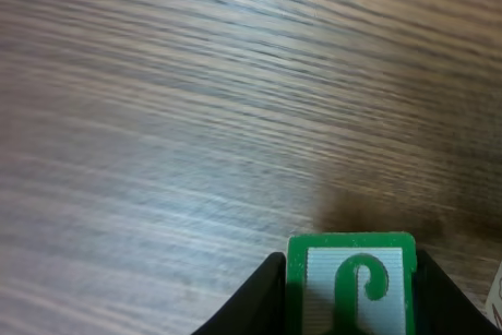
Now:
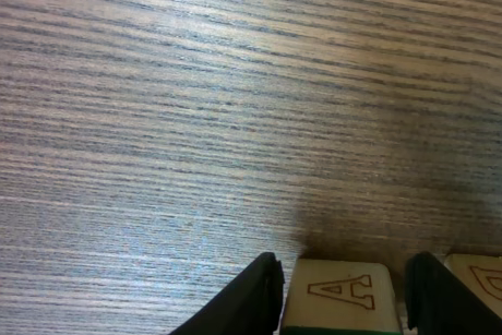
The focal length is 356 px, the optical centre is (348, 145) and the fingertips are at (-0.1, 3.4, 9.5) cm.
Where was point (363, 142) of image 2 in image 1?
[448, 111]
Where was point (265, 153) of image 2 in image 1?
[350, 111]
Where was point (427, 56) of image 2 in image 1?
out of view
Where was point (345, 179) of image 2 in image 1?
[424, 146]
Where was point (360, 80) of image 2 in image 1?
[455, 48]
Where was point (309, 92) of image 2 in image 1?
[402, 55]
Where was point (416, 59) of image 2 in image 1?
out of view
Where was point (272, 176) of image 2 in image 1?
[353, 134]
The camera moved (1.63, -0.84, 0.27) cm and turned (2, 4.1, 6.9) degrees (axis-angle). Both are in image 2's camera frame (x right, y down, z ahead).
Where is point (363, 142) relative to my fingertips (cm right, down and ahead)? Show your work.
Match in image 1: (448, 111)
Lens distortion: small
Corrected for the turn = (448, 111) rotated by (-2, -4.1, -6.9) degrees = (417, 114)
Shift in x = 417 − 363 = 54 px
Pixels from centre = 417 − 348 = 69 px
Depth = (focal length × move right − pixels from centre × move ahead) ÷ shift = (356 × 1.63 − 69 × 0.27) ÷ 54 = (580.28 − 18.63) ÷ 54 = 561.65 ÷ 54 = 10.4 cm
Right of the camera = (x − centre x) × depth ÷ focal length = (363 − 348) × 10.4 ÷ 356 = 0.4 cm
Down from the camera = (y − centre y) × depth ÷ focal length = (142 − 145) × 10.4 ÷ 356 = -0.1 cm
Offset = (right, down, depth) − fingertips = (0.4, -0.1, 10.4) − (-0.1, 3.4, 9.5) = (0.5, -3.5, 0.9) cm
Between the fingers? no
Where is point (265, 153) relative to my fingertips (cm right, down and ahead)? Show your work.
Match in image 1: (350, 111)
Lens distortion: small
Corrected for the turn = (350, 111) rotated by (-2, -4.1, -6.9) degrees = (321, 125)
Shift in x = 321 − 265 = 56 px
Pixels from centre = 321 − 348 = -27 px
Depth = (focal length × move right − pixels from centre × move ahead) ÷ shift = (356 × 1.63 − (-27) × 0.27) ÷ 56 = (580.28 − (-7.29)) ÷ 56 = 587.57 ÷ 56 = 10.5 cm
Right of the camera = (x − centre x) × depth ÷ focal length = (265 − 348) × 10.5 ÷ 356 = -2.4 cm
Down from the camera = (y − centre y) × depth ÷ focal length = (153 − 145) × 10.5 ÷ 356 = 0.2 cm
Offset = (right, down, depth) − fingertips = (-2.4, 0.2, 10.5) − (-0.1, 3.4, 9.5) = (-2.3, -3.2, 1.0) cm
Between the fingers? no
